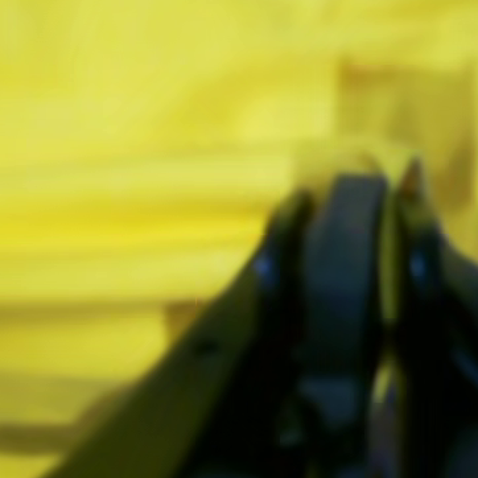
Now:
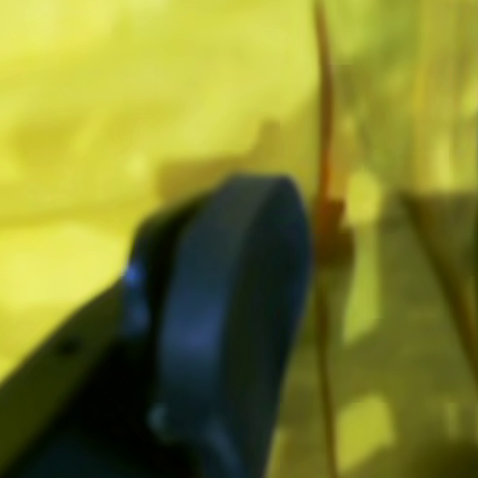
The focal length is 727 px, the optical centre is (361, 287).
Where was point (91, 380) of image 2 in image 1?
on the gripper
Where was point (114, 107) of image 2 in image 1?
out of view
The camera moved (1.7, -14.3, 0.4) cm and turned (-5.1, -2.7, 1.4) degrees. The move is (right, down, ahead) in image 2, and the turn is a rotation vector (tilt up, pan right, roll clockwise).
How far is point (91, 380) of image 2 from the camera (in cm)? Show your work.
In image 1: it moves with the camera, so can't triangulate
Estimated depth ≈ 8.1 cm
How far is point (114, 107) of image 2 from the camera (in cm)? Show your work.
In image 1: out of view, so can't triangulate
Estimated depth ≈ 17.0 cm
